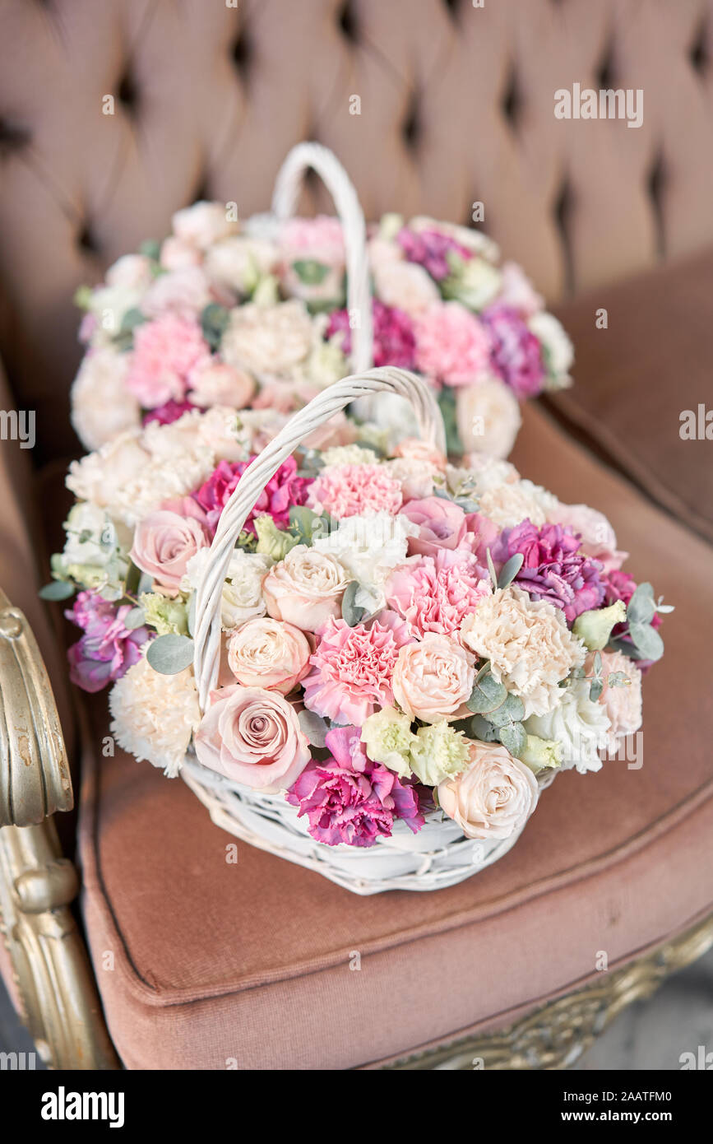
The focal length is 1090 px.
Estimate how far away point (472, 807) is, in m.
0.557
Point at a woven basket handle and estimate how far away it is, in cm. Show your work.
Pixel: (269, 469)
Edge pixels: (193, 668), (389, 366)
Apparent span = sqrt((389 - 193)**2 + (668 - 366)**2) = 360 px
Real span ~ 18.7 cm
Distance = focal length * real span / apparent span = 1090 * 18.7 / 360 = 56.6 cm
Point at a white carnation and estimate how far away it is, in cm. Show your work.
Pixel: (155, 715)
Edge pixels: (140, 659), (172, 777)
Apparent span = sqrt((172 - 140)**2 + (777 - 659)**2) = 122 px
Real span ~ 7.0 cm
Distance = focal length * real span / apparent span = 1090 * 7.0 / 122 = 62.5 cm
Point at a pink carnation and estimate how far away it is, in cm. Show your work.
Pixel: (352, 795)
Edge pixels: (303, 771), (421, 827)
Apparent span = sqrt((421 - 303)**2 + (827 - 771)**2) = 131 px
Real span ~ 6.8 cm
Distance = focal length * real span / apparent span = 1090 * 6.8 / 131 = 56.6 cm
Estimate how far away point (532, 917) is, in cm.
68.7
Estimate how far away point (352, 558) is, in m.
0.598
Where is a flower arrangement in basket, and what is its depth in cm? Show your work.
Pixel: (349, 633)
Edge pixels: (71, 541), (637, 724)
Apparent span = sqrt((637 - 71)**2 + (724 - 541)**2) = 595 px
Real span ~ 32.9 cm
Distance = focal length * real span / apparent span = 1090 * 32.9 / 595 = 60.3 cm
